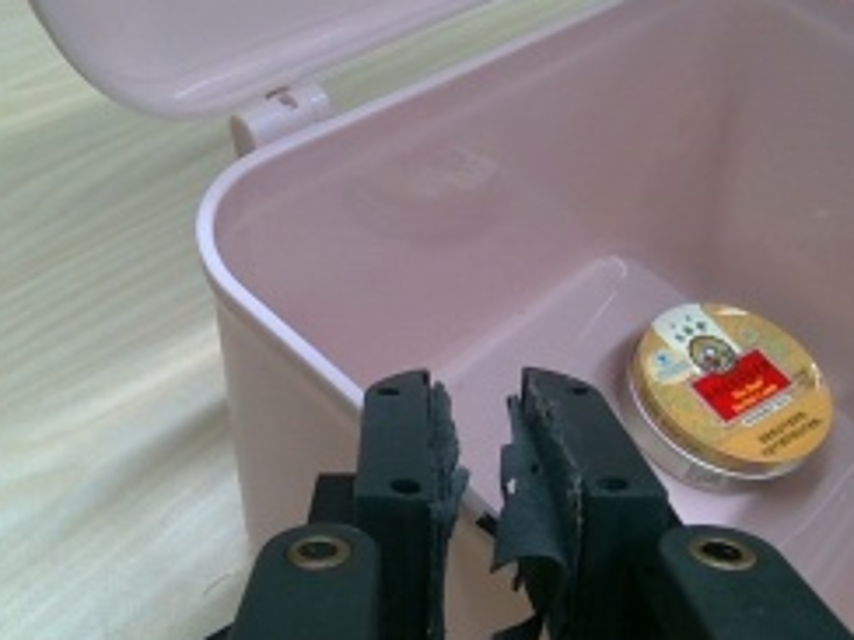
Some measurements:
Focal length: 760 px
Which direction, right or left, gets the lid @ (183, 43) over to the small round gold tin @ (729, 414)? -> Right.
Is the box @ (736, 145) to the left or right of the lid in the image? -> Right.
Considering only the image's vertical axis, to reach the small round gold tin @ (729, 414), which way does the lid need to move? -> Down.
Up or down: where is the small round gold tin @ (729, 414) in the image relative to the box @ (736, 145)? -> Down.
